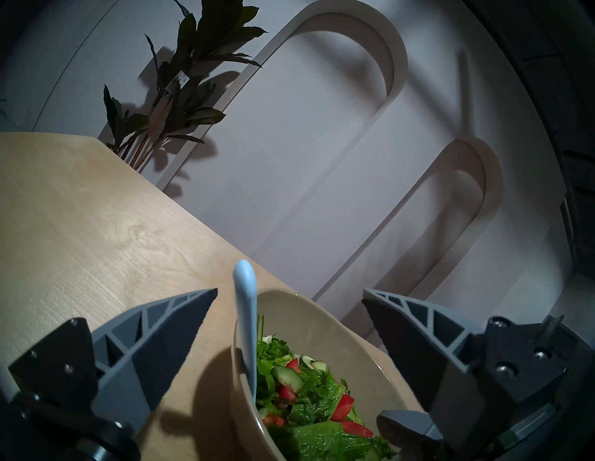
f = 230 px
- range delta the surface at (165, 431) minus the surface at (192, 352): -0.083 m
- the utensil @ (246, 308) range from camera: 0.093 m
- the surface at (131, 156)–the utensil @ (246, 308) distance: 1.483 m
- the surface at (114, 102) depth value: 0.931 m
